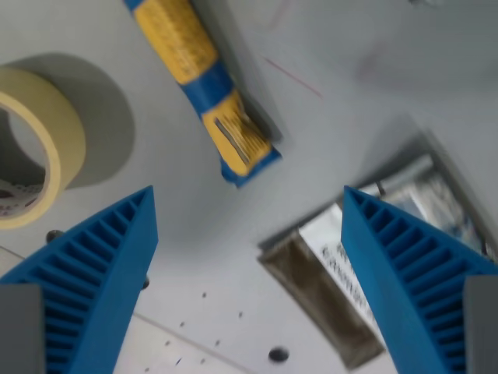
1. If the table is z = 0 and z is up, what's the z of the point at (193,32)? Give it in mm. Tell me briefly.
Its height is 29 mm.
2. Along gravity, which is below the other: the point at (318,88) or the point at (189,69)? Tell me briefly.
The point at (318,88) is lower.
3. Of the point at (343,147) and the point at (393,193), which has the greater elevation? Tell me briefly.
The point at (393,193) is higher.
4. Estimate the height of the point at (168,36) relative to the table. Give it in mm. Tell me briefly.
Its height is 33 mm.
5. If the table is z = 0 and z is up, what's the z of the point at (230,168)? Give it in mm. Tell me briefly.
Its height is 27 mm.
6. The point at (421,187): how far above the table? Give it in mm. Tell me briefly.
It's 29 mm up.
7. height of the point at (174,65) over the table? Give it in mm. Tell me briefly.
Its height is 31 mm.
